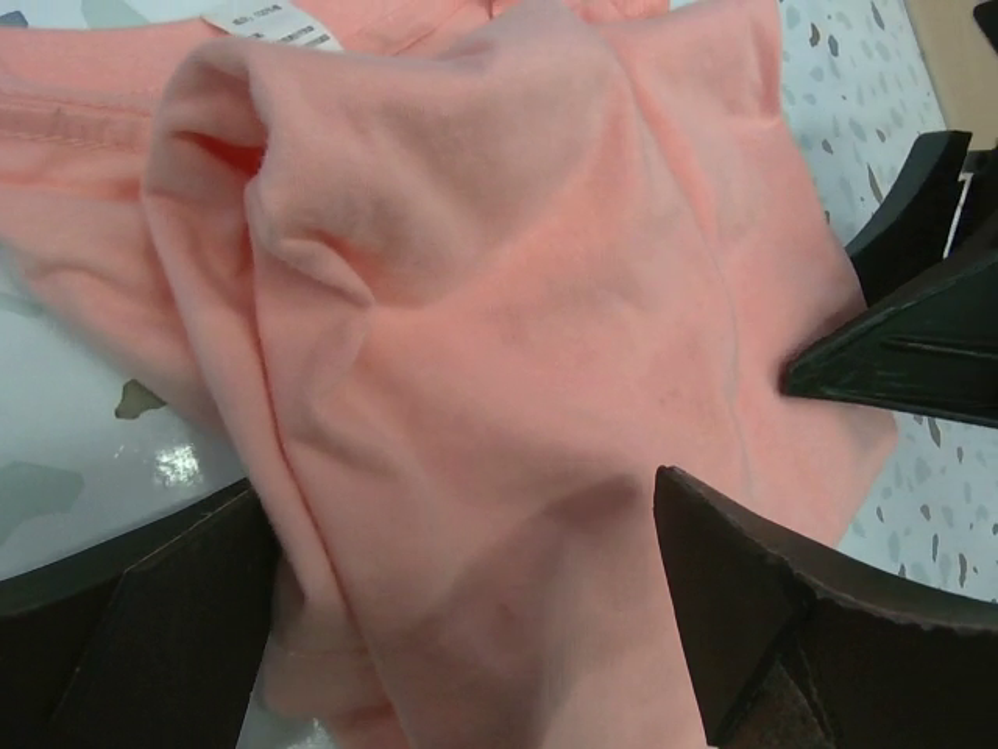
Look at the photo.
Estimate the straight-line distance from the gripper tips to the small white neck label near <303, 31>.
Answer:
134 millimetres
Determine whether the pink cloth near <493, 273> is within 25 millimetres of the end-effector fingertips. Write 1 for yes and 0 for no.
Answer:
0
